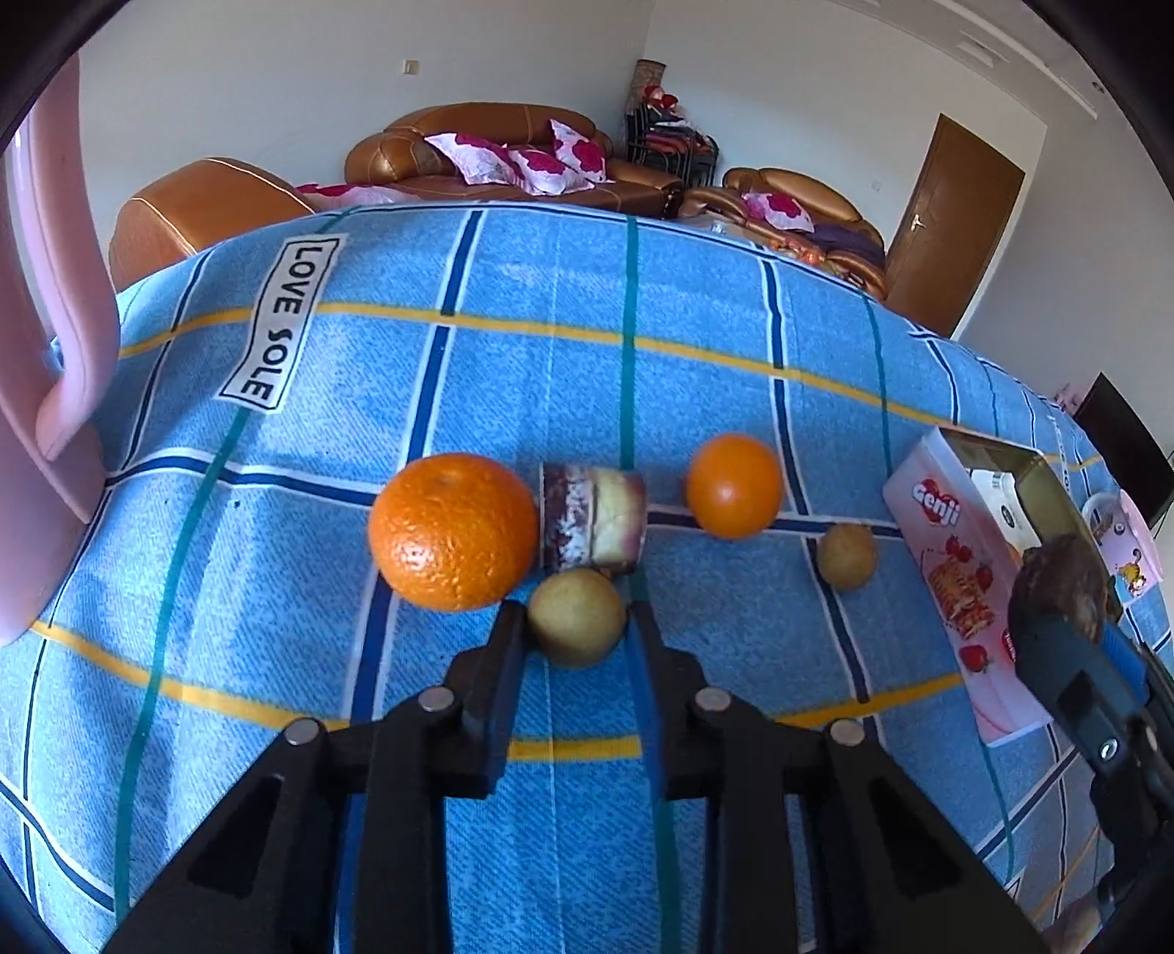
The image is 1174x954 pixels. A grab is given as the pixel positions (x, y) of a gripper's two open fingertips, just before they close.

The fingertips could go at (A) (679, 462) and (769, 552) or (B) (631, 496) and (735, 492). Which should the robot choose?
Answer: A

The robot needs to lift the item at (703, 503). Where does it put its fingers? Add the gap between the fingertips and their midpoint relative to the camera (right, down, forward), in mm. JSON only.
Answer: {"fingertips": [[657, 462], [790, 547]], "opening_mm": 60, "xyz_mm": [56, 1, 160]}

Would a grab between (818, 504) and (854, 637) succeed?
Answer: Yes

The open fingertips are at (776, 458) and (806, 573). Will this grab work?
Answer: No

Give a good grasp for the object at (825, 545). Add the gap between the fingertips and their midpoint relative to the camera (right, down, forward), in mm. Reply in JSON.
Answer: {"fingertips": [[801, 522], [875, 609]], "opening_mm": 48, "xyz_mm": [104, 25, 153]}

